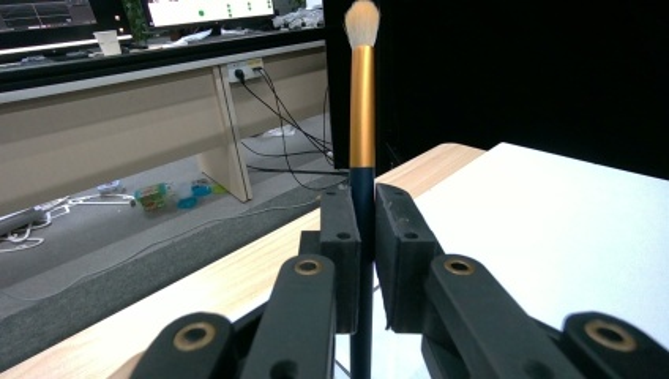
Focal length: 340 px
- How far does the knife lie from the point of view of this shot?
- I can't tell, because I don't see any knife.
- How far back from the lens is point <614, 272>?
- 29.3 cm
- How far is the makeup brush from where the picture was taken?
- 11.5 cm
